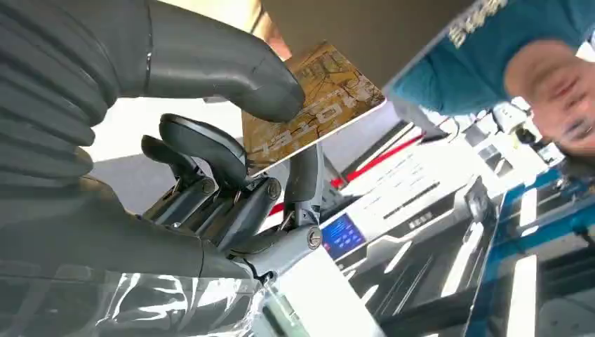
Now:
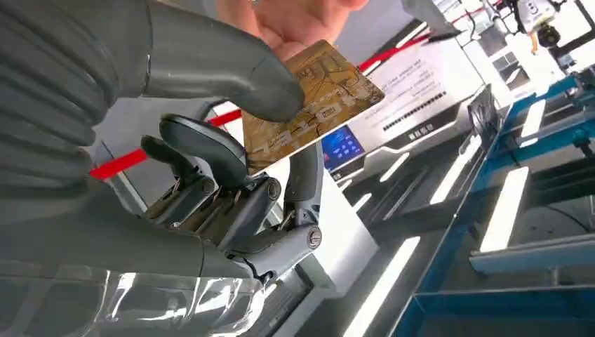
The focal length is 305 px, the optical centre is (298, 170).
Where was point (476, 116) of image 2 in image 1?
[474, 205]
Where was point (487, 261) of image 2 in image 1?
out of view
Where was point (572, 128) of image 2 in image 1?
[569, 217]
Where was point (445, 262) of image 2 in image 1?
out of view
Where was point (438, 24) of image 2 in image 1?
[428, 127]
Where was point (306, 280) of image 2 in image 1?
out of view
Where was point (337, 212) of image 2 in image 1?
[347, 306]
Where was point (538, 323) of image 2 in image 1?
out of view
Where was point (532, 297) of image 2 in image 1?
out of view
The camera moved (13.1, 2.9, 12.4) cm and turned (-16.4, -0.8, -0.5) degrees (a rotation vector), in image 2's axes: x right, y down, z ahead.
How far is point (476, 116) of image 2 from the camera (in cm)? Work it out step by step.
Match in image 1: (474, 205)
Lens distortion: small
Corrected for the turn = (474, 205) rotated by (16.4, 0.8, 0.5) degrees = (481, 119)
Parallax in x = 481 − 476 = 5 px, too small to triangulate
Estimated depth ≈ 429.0 cm
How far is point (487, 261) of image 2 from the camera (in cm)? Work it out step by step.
Match in image 1: out of view, so can't triangulate
Estimated depth ≈ 223.0 cm
